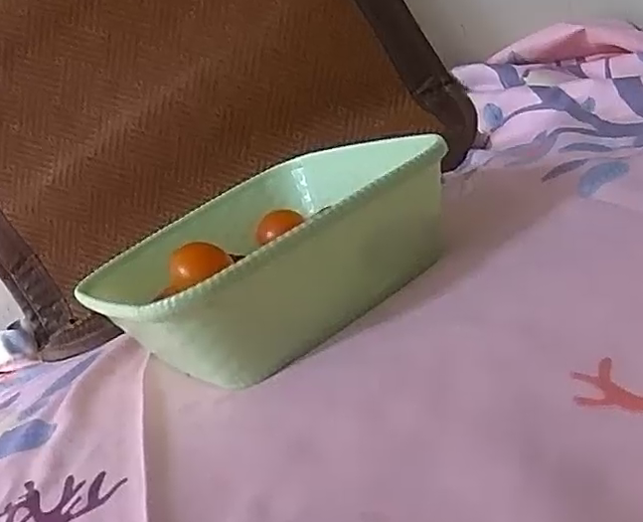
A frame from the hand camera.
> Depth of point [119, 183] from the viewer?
Looks like 55.1 centimeters.
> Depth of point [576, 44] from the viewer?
Looks like 56.6 centimeters.
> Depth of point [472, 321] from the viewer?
Looks like 28.3 centimeters.
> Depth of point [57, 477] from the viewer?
Looks like 30.7 centimeters.
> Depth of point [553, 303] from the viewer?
Looks like 27.0 centimeters.
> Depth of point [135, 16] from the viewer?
Looks like 52.4 centimeters.
